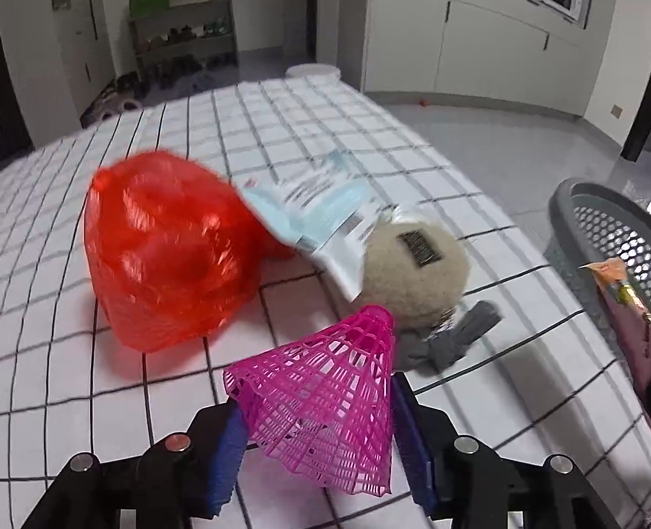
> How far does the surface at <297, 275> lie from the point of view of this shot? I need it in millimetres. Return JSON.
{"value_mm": 213}
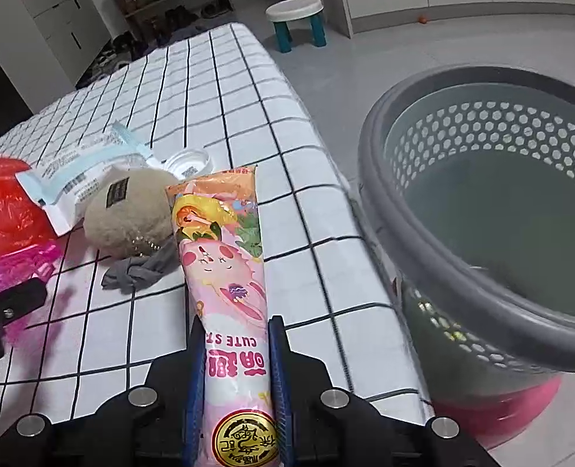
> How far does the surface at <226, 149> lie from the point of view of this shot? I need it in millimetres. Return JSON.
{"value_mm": 293}
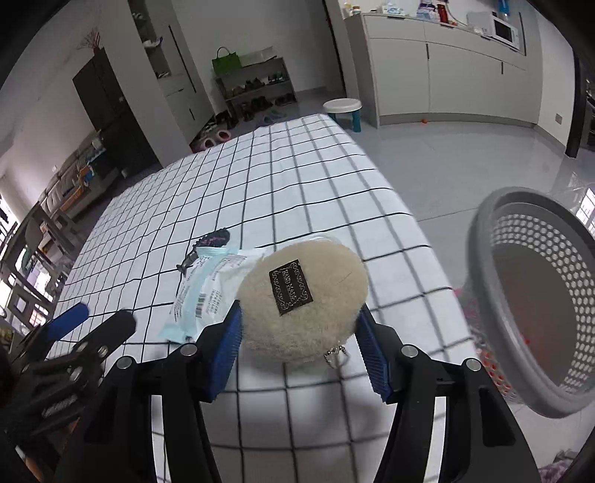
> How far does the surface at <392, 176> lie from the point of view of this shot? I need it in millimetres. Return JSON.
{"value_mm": 976}
